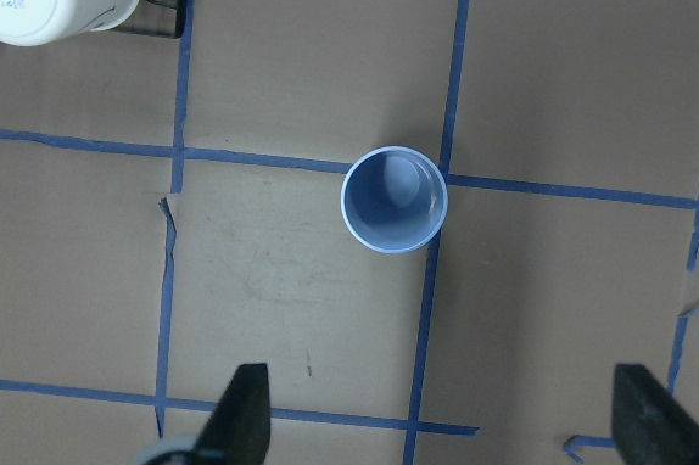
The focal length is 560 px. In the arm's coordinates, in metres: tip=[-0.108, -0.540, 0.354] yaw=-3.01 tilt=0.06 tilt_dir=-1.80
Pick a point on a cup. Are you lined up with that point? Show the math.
Cup: pixel (393, 190)
Where the gripper would land: (402, 221)
Gap right in the picture ≈ -0.006 m
Gap up in the picture ≈ 0.024 m
Picture right, in the arm's axes = (cos(yaw), sin(yaw)) = (cos(-3.01), sin(-3.01)) = (-0.991, -0.131)
Picture up, in the arm's axes = (-sin(yaw), cos(yaw)) = (0.131, -0.991)
Move = gap right × picture right + gap up × picture up = -0.006 × (-0.991, -0.131) + 0.024 × (0.131, -0.991) = (0.009, -0.023) m
Target = tip + move = (-0.108, -0.540) + (0.009, -0.023) = (-0.099, -0.563) m
Length of the move = √(0.009² + (-0.023)²) = 0.025 m
Lined up (within 0.02 m)? 0.025 ≥ 0.02, so no
